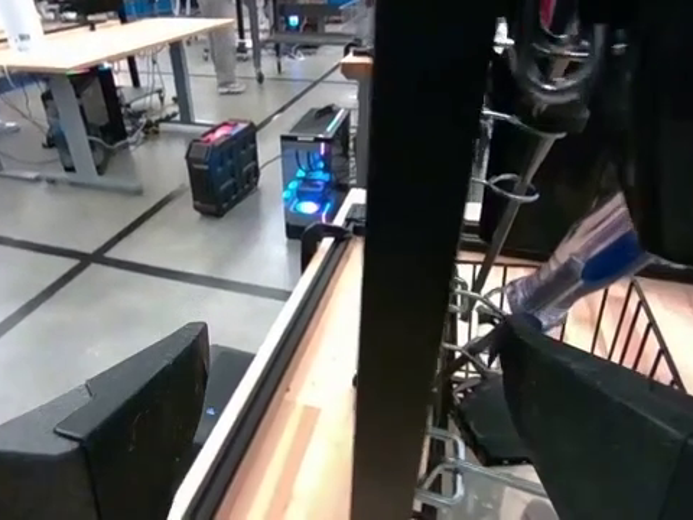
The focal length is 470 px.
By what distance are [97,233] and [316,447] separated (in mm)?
2296

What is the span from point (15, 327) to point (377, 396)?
2.092 metres

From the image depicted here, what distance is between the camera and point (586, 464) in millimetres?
79

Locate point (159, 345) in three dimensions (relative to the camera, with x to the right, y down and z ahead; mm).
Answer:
(-36, 17, 88)

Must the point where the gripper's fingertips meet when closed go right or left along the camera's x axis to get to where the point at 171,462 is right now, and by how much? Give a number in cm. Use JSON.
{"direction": "left", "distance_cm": 3.4}

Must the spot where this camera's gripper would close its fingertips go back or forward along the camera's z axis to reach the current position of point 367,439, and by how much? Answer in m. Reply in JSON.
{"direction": "forward", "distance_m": 0.022}

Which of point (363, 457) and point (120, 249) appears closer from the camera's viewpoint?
point (363, 457)

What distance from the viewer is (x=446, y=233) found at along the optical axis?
0.094m

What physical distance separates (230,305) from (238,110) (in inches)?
102.08

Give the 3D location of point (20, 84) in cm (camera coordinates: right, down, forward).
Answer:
(-210.9, -113.8, 286.9)

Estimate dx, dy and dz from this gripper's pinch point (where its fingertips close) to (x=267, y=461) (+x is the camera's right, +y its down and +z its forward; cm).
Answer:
(-7.8, 17.2, 33.0)

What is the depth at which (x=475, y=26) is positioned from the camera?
0.074m

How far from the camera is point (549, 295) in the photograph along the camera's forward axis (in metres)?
0.217

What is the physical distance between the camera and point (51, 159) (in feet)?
10.054

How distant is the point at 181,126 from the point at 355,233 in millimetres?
3382

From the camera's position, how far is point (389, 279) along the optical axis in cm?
10.2

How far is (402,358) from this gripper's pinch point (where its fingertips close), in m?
0.012

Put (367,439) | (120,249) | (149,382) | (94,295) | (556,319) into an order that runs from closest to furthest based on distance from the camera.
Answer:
(149,382), (367,439), (556,319), (94,295), (120,249)

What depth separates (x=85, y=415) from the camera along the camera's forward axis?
61mm

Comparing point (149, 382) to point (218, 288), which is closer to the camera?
point (149, 382)

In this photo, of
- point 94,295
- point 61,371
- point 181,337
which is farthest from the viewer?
point 94,295

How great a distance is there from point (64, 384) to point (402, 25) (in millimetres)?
1778

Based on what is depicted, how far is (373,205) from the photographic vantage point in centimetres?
9.3

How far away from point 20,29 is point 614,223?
2.892 metres

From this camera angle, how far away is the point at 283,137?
210.6 centimetres

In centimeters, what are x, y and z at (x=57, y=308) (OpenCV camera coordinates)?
(-119.2, 19.9, 183.4)
